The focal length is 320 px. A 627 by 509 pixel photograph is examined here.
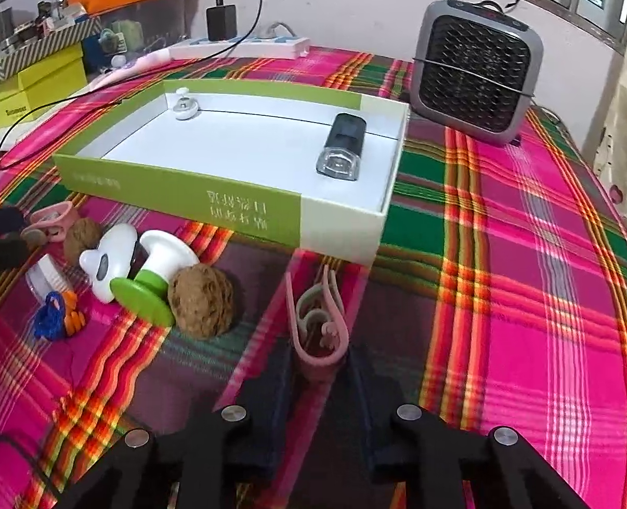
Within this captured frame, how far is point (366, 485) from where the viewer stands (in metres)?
0.093

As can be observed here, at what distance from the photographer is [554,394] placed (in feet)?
0.368

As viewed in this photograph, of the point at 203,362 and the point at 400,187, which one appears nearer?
the point at 203,362

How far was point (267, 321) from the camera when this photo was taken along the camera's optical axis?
0.138 metres

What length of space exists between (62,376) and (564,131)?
2.096 feet

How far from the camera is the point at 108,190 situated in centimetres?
18.1

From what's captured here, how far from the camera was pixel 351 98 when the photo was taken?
0.234 metres

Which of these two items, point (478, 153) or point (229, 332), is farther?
point (478, 153)

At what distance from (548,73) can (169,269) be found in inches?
27.16

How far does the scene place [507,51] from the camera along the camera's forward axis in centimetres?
19.6

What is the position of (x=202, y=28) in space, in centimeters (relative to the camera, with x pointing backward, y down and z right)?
(-58.6, -54.0, -26.2)

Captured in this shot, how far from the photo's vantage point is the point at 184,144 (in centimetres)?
23.6

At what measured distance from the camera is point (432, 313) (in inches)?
5.64

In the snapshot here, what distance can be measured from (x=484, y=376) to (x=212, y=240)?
15.3cm

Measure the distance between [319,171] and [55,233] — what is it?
18.5 centimetres

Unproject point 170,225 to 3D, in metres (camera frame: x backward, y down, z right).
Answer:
(-0.175, -0.018, -0.084)

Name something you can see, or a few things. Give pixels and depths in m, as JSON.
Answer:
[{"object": "plaid cloth", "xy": [501, 245], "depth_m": 0.176}]
